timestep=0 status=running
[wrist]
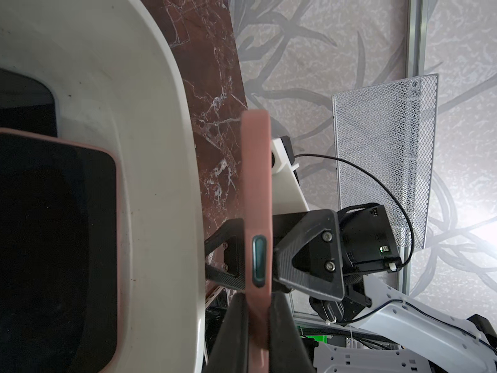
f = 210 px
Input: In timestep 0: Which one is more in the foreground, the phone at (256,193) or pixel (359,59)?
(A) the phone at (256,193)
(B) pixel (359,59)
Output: A
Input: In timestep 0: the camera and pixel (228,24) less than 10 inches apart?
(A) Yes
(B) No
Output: B
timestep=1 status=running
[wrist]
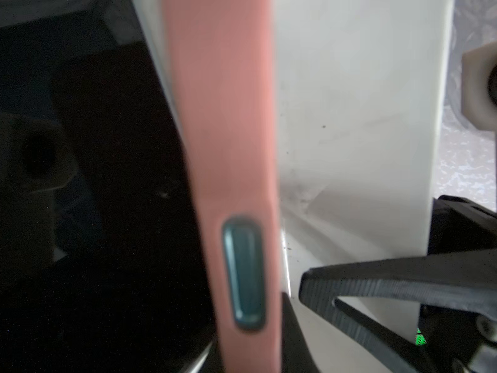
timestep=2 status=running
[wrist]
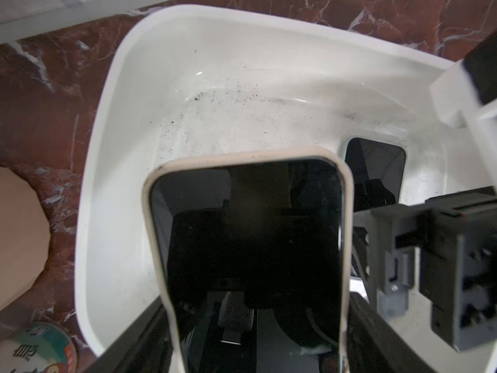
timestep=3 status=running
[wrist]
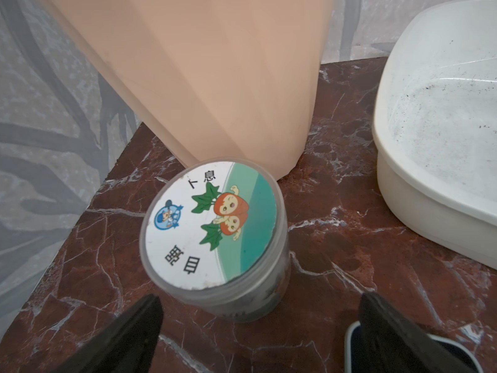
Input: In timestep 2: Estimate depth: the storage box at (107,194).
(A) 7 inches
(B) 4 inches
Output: A
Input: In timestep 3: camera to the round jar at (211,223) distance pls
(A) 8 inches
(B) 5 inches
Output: B
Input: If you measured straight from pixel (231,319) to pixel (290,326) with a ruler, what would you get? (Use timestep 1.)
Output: 1 inch
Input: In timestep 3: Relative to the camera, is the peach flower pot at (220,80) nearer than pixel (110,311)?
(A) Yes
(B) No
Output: A
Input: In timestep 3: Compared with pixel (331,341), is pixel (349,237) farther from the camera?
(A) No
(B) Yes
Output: B
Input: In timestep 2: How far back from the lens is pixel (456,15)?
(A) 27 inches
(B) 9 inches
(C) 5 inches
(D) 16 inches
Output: B
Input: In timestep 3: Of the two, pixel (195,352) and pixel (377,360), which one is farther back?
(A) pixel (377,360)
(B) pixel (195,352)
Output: B
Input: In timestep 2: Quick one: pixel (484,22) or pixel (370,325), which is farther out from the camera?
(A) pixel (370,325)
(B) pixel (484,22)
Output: B
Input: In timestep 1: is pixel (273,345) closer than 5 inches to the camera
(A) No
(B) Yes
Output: B
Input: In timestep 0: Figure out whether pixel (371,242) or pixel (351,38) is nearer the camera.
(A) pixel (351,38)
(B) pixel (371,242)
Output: B
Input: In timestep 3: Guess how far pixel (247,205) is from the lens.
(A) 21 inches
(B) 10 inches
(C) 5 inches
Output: C
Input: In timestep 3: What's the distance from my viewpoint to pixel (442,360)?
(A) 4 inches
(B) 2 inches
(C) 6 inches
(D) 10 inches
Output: B
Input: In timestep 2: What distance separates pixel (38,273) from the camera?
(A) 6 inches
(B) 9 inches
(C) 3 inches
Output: B
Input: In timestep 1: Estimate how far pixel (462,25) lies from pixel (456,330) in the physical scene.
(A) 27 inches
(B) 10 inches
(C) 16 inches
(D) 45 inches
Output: C
